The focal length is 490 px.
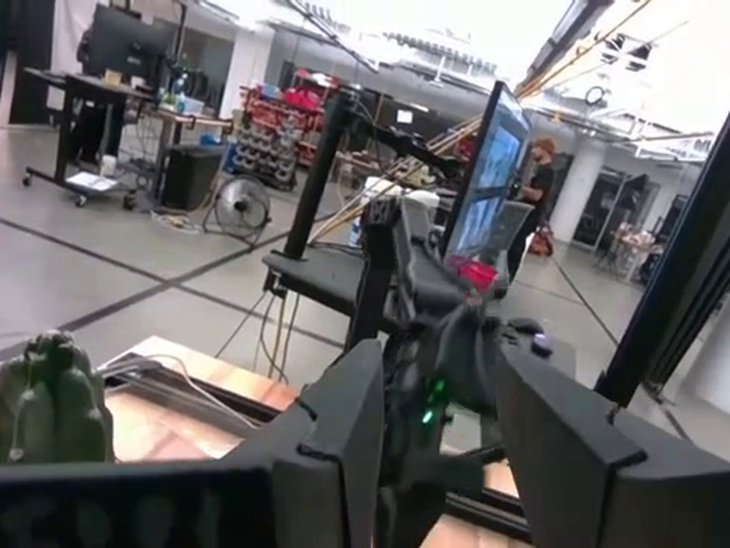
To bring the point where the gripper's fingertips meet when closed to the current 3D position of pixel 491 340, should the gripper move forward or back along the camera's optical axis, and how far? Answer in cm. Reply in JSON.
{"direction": "forward", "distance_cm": 31.3}

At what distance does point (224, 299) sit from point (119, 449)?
2622mm

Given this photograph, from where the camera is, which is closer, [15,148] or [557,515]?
[557,515]

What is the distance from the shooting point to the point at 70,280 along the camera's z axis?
2.93 metres

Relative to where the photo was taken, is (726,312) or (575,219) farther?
(575,219)

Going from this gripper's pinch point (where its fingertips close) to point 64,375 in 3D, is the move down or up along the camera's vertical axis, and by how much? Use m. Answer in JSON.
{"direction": "down", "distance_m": 0.030}

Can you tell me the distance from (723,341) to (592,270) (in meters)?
2.02

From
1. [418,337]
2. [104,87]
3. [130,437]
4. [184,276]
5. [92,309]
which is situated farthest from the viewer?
[104,87]

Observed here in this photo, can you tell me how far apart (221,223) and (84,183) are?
1.10 meters

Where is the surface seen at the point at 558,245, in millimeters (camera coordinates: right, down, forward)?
(2265, -328, 5594)

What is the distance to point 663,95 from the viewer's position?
15.063 ft

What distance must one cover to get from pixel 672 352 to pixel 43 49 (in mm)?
6202

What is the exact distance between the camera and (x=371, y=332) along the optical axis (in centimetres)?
73.7

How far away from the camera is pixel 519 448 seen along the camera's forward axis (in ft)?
0.29

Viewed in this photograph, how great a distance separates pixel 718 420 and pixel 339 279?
373.2 centimetres

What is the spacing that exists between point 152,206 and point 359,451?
478.5 centimetres

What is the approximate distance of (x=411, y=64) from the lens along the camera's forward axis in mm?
5200

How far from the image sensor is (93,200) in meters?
4.26

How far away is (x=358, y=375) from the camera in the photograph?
0.284 ft

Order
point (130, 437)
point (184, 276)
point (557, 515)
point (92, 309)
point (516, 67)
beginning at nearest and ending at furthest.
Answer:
point (557, 515)
point (130, 437)
point (92, 309)
point (184, 276)
point (516, 67)

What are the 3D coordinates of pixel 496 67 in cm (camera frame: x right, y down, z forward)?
(135.2, -211.3, 496.6)

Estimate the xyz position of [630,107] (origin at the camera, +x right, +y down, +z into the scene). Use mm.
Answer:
(2681, -1684, 4777)

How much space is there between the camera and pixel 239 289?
3.44m

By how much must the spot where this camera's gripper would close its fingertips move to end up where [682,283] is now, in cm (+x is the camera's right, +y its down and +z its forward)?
(38.3, -0.8, 48.3)

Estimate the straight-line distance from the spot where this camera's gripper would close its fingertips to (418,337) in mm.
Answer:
344

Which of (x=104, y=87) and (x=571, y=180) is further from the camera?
(x=571, y=180)

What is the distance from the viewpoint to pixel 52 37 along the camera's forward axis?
489.2cm
